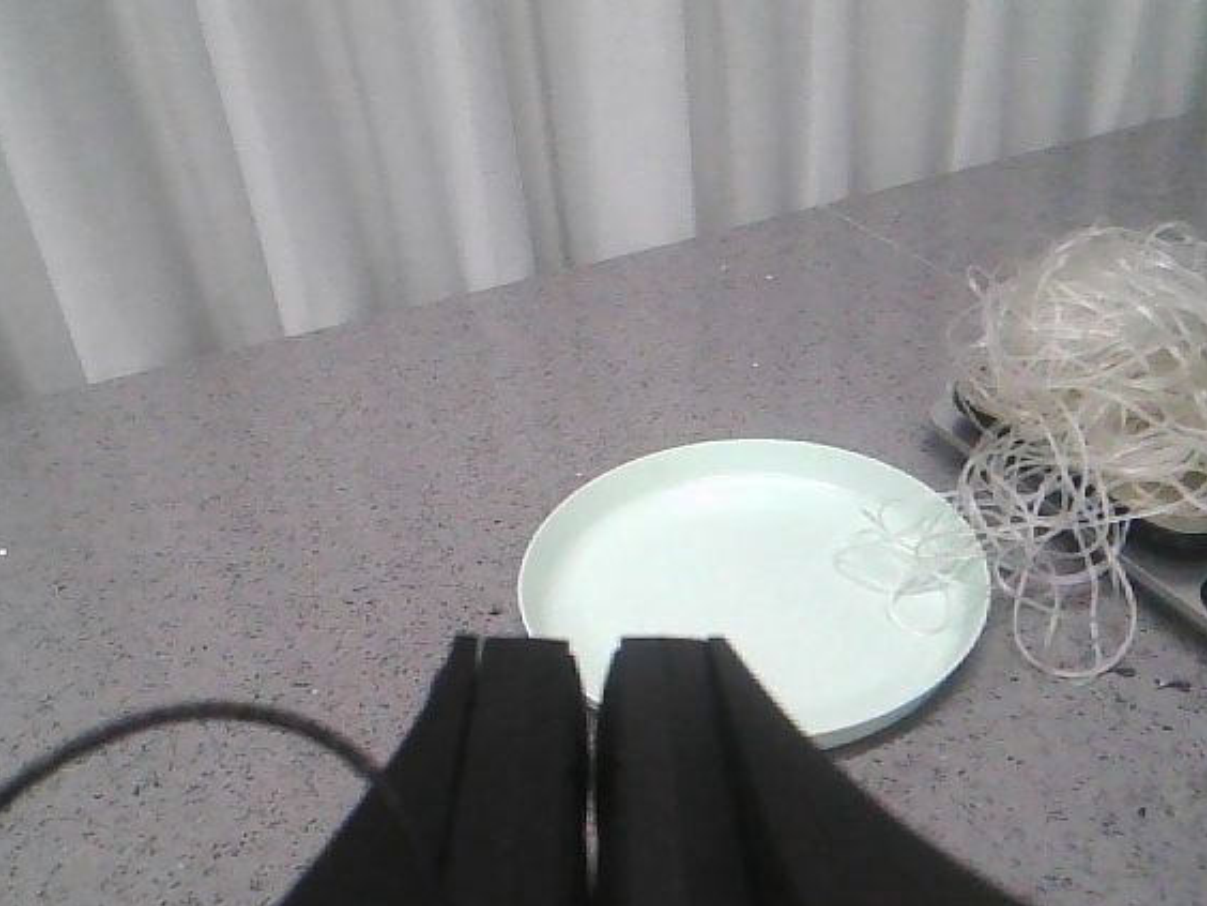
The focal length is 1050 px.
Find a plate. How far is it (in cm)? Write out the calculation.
Position in the image: (700, 540)
Edges: (531, 542), (982, 623)
Apparent span = sqrt((982 - 531)^2 + (623 - 542)^2) = 458 px
Physical span: about 18.3 cm
Depth = focal length * physical span / apparent span = 1050 * 18.3 / 458 = 42.0 cm
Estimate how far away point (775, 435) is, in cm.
53.5
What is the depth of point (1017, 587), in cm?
41.6
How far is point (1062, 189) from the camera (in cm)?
77.4
